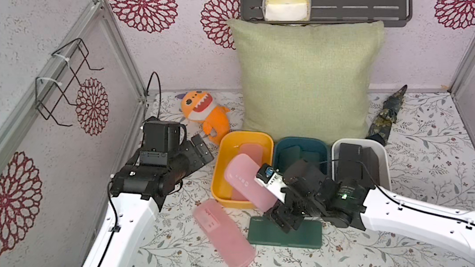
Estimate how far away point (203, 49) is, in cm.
114.3
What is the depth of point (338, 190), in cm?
59.7
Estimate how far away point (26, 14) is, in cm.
72.1
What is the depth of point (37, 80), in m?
0.734
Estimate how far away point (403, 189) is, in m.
0.989
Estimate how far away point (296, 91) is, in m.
0.928
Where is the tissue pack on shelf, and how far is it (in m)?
(282, 3), 0.921 m
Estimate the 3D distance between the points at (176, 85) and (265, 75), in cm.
48.8
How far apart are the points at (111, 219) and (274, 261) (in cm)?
48.9
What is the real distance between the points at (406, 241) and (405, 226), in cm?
43.0
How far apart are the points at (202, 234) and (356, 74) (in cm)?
60.1
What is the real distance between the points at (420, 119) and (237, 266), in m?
0.772
